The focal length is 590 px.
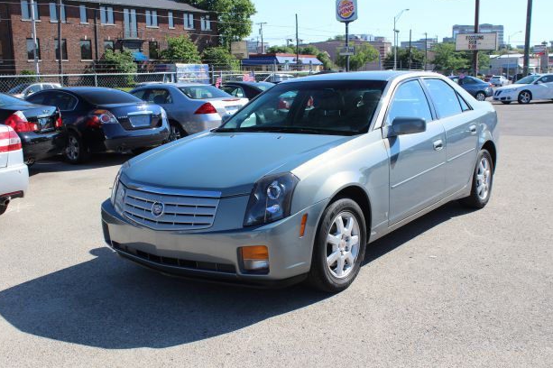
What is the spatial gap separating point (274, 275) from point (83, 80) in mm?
48607

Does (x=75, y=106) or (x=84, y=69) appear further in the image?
(x=84, y=69)

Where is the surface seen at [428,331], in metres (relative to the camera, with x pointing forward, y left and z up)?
(3.68, -0.95, -0.92)

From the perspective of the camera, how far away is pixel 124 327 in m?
3.86

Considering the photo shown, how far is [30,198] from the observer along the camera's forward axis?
813 centimetres

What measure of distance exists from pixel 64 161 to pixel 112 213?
7.71 m

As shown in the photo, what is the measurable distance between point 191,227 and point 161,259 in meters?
0.40

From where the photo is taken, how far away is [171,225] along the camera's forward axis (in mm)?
3975

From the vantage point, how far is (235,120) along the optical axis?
577 centimetres

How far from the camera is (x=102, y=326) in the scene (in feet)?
12.8

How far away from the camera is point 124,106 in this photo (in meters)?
10.9

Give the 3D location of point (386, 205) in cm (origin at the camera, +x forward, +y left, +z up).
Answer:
(478, -89, -17)

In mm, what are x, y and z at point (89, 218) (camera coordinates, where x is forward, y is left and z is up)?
(6826, 2149, -400)

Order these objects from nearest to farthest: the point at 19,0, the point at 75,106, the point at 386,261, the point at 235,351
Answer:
1. the point at 235,351
2. the point at 386,261
3. the point at 75,106
4. the point at 19,0

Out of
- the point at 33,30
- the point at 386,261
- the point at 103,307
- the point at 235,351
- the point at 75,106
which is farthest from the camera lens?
the point at 33,30

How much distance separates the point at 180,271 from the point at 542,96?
2992cm

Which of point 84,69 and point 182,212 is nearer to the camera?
point 182,212

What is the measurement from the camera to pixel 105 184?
29.7 ft

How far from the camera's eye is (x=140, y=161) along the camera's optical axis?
4788 millimetres

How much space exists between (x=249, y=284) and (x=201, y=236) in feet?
1.46

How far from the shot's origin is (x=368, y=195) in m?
4.52

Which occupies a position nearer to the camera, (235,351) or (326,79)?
(235,351)

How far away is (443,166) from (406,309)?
2.06 metres
